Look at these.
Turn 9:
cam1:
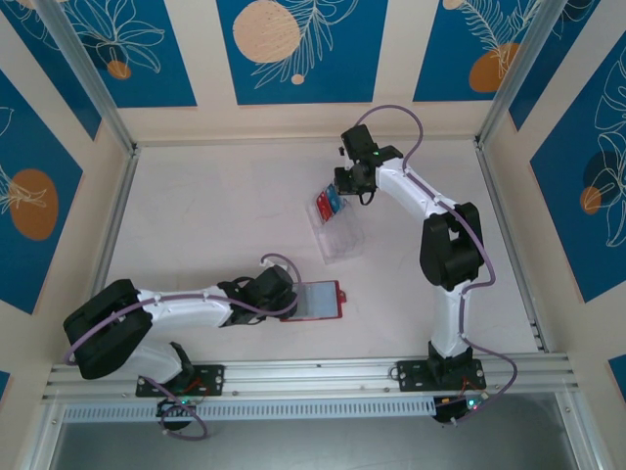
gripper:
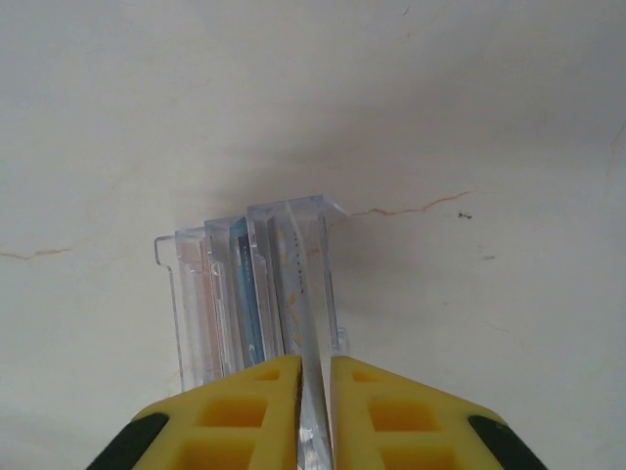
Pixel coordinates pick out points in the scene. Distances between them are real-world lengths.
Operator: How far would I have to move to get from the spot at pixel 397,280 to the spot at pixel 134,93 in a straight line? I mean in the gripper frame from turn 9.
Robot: 18.6 centimetres
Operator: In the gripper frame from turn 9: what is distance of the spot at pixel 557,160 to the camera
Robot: 18.3 centimetres
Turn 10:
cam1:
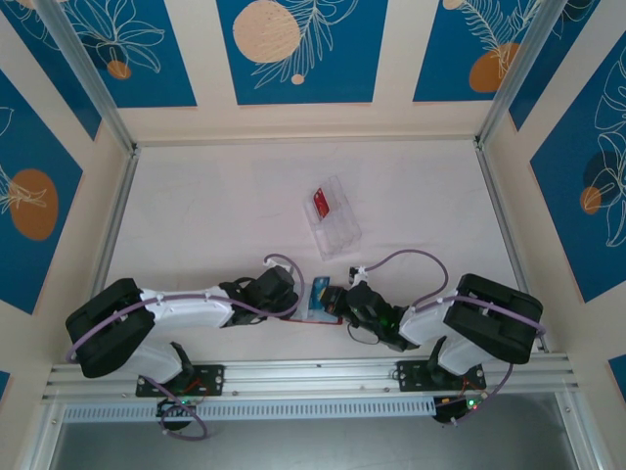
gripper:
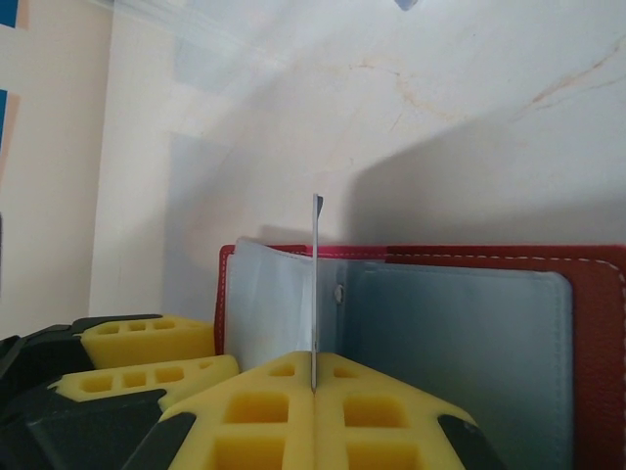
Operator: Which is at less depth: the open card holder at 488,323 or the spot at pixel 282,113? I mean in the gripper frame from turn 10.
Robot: the open card holder at 488,323
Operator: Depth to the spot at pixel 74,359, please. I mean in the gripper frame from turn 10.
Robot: 16.3 centimetres
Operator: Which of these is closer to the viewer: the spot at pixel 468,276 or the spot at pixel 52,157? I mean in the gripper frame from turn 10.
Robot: the spot at pixel 468,276
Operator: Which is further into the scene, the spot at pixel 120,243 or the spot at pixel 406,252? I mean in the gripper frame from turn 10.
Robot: the spot at pixel 120,243
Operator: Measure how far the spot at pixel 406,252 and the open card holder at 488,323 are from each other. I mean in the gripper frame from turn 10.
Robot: 3.0 centimetres
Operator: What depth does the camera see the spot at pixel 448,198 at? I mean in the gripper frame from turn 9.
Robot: 19.3 centimetres
